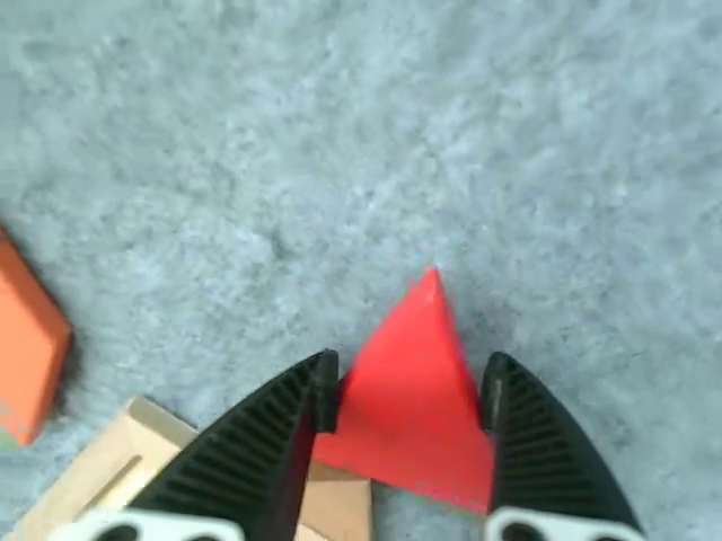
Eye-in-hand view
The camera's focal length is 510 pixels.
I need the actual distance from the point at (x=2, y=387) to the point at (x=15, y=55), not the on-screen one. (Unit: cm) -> 7.6 centimeters
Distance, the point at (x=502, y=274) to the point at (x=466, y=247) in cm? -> 1.1 centimeters
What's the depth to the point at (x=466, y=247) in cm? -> 11.7 centimeters
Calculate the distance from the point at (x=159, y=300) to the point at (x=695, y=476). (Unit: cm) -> 15.5 centimeters
